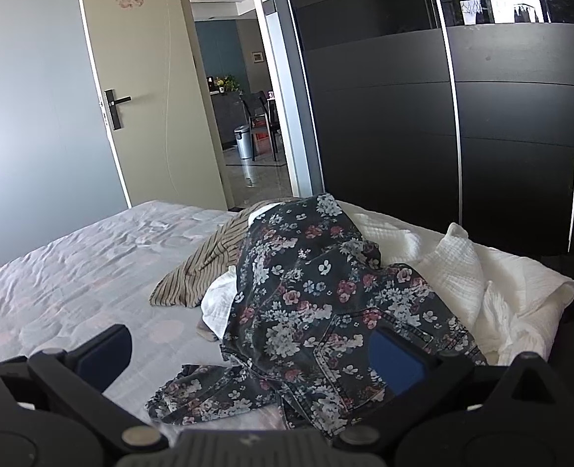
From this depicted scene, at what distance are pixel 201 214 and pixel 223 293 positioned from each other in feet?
2.264

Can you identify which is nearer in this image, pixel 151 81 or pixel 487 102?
pixel 487 102

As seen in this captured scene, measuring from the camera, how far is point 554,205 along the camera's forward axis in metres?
1.248

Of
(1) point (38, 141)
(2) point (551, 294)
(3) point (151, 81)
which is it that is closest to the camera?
(2) point (551, 294)

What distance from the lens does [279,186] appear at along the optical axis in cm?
374.0

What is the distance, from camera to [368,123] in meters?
1.805

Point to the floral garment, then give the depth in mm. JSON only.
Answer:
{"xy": [308, 298], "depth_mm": 508}

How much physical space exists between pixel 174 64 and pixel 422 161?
177.7 cm

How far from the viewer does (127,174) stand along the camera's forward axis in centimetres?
218.0

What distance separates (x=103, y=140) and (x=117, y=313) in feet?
5.719

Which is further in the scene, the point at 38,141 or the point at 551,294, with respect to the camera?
the point at 38,141

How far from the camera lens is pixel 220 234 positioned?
2.565 feet

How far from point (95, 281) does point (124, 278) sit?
0.315ft

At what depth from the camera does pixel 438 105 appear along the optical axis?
1.488 meters

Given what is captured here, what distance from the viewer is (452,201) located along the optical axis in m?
1.631

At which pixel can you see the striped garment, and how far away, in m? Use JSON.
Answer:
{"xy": [204, 269], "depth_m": 0.771}

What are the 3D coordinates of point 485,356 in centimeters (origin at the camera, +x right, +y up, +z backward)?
(24.4, -14.6, -38.1)

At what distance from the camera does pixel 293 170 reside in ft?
7.285

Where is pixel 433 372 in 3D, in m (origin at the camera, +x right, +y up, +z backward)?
(0.036, -0.033, -0.079)
